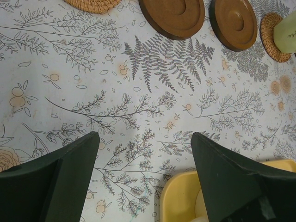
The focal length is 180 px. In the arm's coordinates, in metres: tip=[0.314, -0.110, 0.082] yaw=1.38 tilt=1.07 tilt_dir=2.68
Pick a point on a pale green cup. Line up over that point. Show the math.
Pale green cup: at (288, 33)
Where the gripper would land: (119, 136)
Offset right in the picture ≈ 0.303 m
Offset up in the picture ≈ 0.188 m
Picture right, in the arm's axes = (cos(yaw), sin(yaw)) = (cos(1.38), sin(1.38)) = (0.190, 0.982)
Picture up, in the arm's axes = (-sin(yaw), cos(yaw)) = (-0.982, 0.190)
Move = offset right · picture right + offset up · picture up = 0.303 · (0.190, 0.982) + 0.188 · (-0.982, 0.190) = (-0.127, 0.333) m
Goal = tip + move = (0.314, -0.110) + (-0.127, 0.333) = (0.187, 0.223) m
Distance to move = √((-0.127)² + 0.333²) = 0.356 m
Lined up before the move (within 0.02 m)? 0.356 ≥ 0.02, so no
